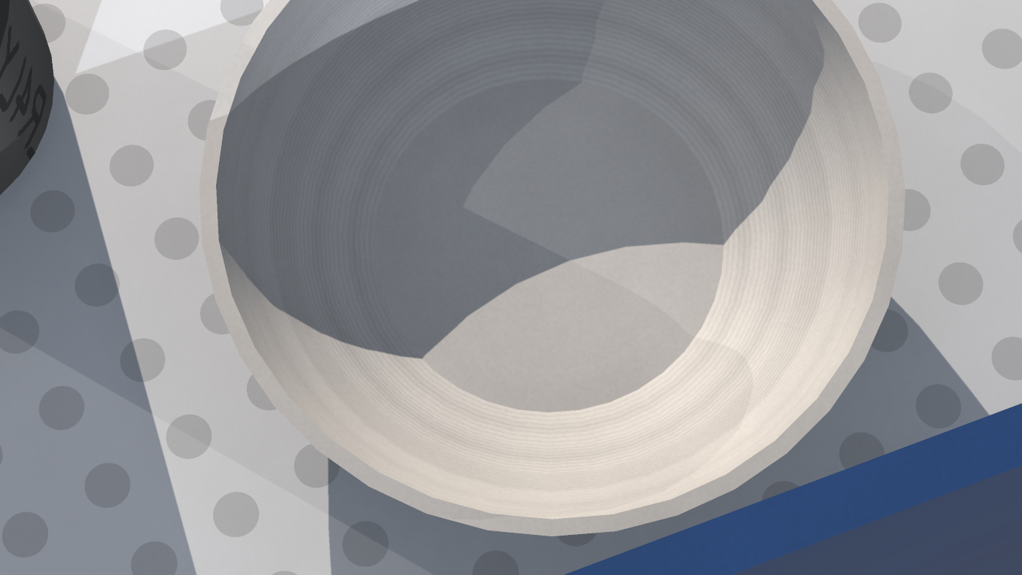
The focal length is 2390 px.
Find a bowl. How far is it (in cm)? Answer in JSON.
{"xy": [552, 243], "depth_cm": 46.0}
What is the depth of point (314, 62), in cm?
45.1
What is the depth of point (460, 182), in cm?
46.4
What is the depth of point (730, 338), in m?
0.451
